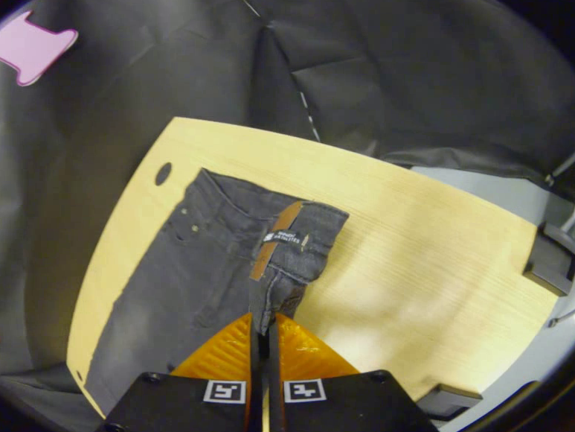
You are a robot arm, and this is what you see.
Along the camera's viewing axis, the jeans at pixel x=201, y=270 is two hundred sixty-five millimetres out.
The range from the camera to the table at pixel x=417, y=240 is one hundred eighty-two millimetres.
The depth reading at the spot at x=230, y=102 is five hundred fifty-seven millimetres.
